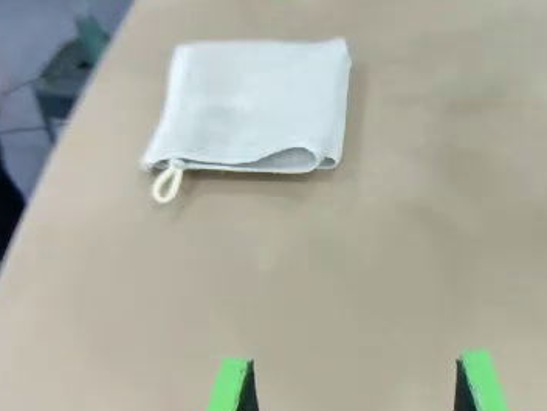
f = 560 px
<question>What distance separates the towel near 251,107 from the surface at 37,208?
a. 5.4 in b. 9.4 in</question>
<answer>b</answer>
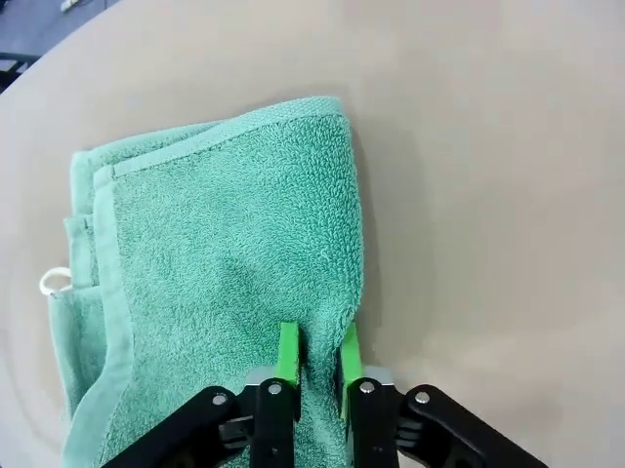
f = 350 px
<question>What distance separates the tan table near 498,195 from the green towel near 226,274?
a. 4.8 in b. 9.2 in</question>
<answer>a</answer>
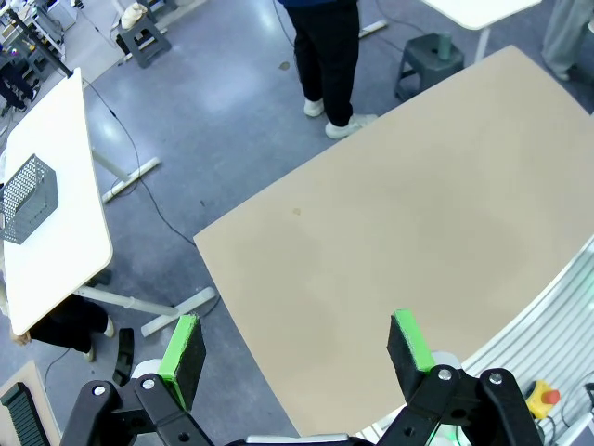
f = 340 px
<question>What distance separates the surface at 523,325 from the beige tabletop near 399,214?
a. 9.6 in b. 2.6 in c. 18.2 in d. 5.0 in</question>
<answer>c</answer>
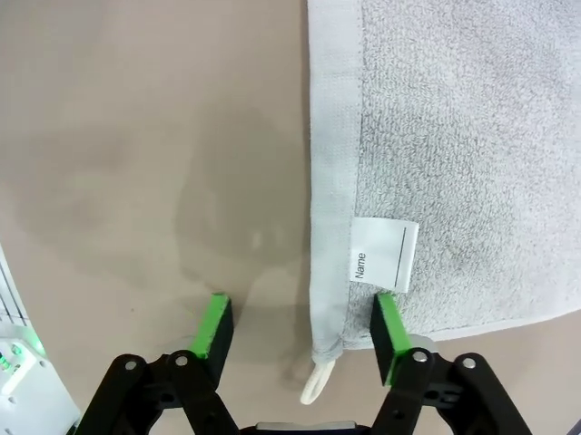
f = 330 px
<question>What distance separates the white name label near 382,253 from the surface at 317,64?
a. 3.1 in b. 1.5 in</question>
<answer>a</answer>
